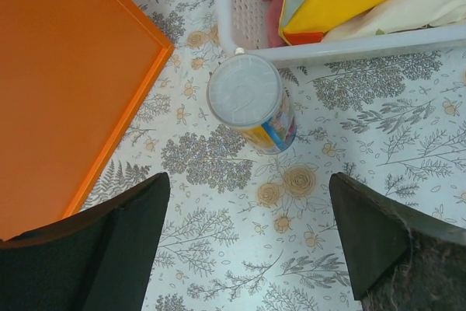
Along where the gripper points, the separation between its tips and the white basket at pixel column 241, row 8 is 0.258 meters.
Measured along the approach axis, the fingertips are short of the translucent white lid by 0.117 meters.
